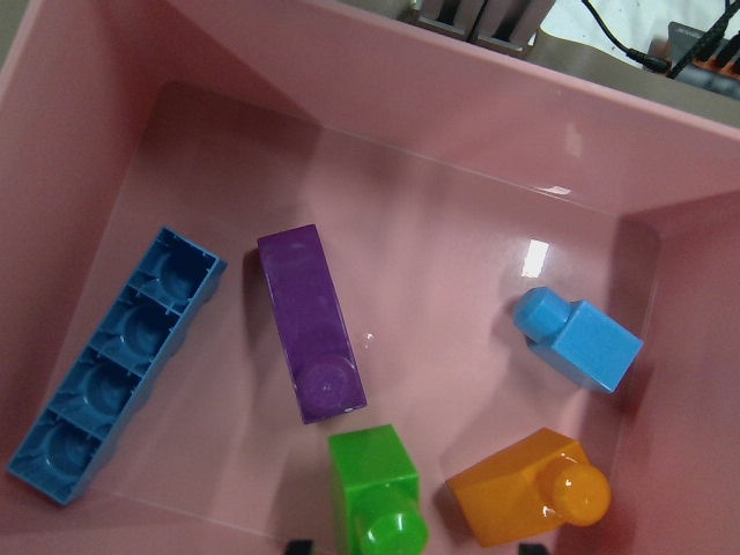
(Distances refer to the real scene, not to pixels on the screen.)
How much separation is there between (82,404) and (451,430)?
7.35 inches

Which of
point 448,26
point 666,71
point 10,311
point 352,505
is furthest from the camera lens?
point 666,71

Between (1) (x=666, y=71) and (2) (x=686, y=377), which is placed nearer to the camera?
(2) (x=686, y=377)

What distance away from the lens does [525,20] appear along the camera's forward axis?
0.275 m

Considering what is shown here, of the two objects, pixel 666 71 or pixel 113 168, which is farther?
pixel 666 71

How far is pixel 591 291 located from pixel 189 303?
0.219 meters

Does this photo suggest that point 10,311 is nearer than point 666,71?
Yes

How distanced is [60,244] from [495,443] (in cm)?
24.2

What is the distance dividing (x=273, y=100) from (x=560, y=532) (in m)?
0.281

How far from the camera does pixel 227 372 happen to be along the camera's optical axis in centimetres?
28.4

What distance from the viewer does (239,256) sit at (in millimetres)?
293

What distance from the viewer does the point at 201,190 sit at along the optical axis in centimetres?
29.6

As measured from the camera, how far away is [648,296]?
1.008ft

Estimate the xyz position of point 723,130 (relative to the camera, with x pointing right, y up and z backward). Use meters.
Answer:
(0.141, 0.059, -0.214)

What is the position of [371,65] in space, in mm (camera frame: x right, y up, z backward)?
(0, 93, -235)

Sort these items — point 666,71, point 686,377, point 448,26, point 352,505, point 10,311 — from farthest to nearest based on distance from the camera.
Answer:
point 666,71, point 448,26, point 686,377, point 10,311, point 352,505

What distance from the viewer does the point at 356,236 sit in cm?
29.9

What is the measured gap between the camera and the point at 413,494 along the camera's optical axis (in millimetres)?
221

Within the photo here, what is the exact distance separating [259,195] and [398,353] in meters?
0.116

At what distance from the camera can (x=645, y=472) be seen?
270mm

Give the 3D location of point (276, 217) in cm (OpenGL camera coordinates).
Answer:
(-5.2, 3.2, -29.7)

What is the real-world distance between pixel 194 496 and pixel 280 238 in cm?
14.0

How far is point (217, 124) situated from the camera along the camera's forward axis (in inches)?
11.84
